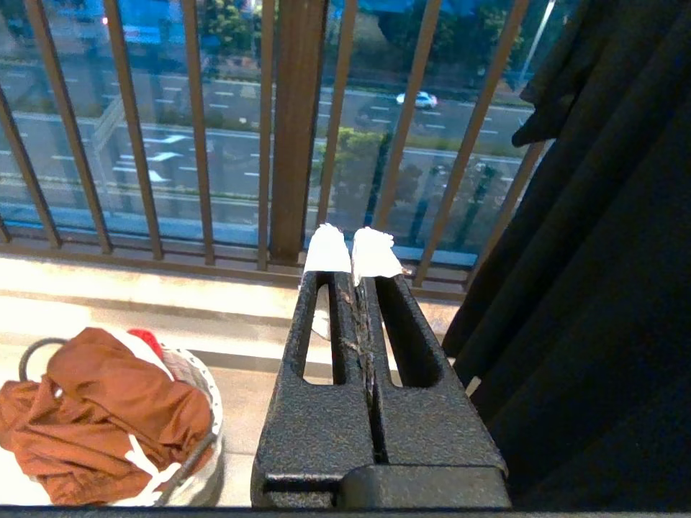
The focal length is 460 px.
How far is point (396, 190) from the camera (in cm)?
100.4
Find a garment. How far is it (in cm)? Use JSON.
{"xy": [106, 403], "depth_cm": 75.6}
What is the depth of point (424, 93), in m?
0.83
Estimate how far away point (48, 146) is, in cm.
99.0
